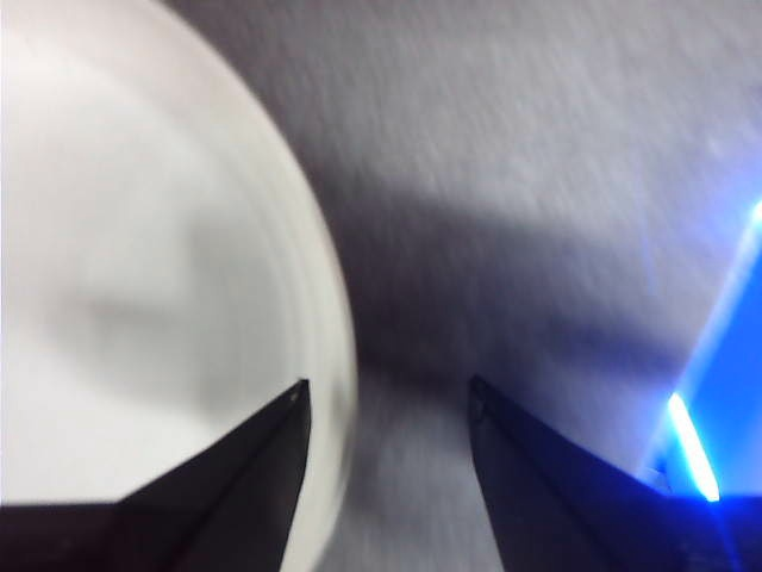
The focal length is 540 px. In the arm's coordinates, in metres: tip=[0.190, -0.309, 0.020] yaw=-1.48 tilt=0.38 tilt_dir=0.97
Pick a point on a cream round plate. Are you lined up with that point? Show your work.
Cream round plate: pixel (173, 288)
Where the gripper would land: (400, 385)
Offset right in the image ≈ -0.058 m
Offset up in the image ≈ 0.025 m
Image right, in the arm's axes = (cos(yaw), sin(yaw)) = (cos(-1.48), sin(-1.48)) = (0.091, -0.996)
Image up, in the arm's axes = (-sin(yaw), cos(yaw)) = (0.996, 0.091)
Move = offset right × image right + offset up × image up = -0.058 × (0.091, -0.996) + 0.025 × (0.996, 0.091) = (0.020, 0.060) m
New position = tip + move = (0.190, -0.309) + (0.020, 0.060) = (0.210, -0.249) m
Length of the move = √(0.020² + 0.060²) = 0.063 m
Lined up (within 0.02 m)? 0.063 ≥ 0.02, so no
